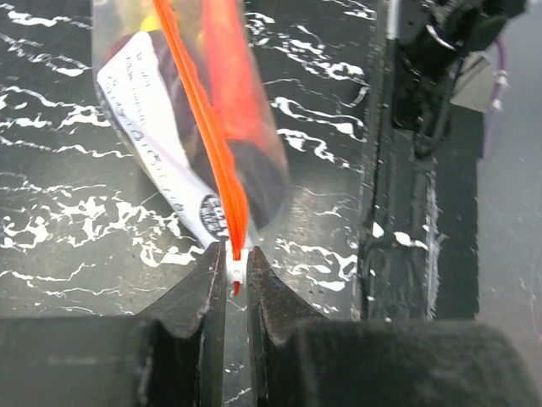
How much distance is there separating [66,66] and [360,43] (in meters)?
0.35

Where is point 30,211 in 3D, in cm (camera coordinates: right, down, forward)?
(-23.5, 0.8, 33.7)

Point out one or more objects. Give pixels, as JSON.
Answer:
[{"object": "zipper", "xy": [205, 119]}]

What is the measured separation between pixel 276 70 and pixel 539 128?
0.34m

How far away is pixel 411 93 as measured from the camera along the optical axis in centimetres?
45.0

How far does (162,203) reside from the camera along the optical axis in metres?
0.36

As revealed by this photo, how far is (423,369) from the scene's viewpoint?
32 mm

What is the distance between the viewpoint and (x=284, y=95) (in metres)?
0.42

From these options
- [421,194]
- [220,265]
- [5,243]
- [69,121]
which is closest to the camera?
[220,265]

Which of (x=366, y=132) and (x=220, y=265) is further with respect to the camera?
(x=366, y=132)

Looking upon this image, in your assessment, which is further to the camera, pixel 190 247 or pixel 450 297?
pixel 450 297

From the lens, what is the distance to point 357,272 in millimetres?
384

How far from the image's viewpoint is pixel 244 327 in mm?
346

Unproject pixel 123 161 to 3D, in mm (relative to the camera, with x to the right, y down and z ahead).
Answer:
(-154, -44, 369)

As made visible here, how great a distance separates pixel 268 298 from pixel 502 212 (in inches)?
17.04

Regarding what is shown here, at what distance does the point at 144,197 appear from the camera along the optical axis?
0.36 metres

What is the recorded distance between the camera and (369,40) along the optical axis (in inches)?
18.52

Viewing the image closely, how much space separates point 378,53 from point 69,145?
379mm
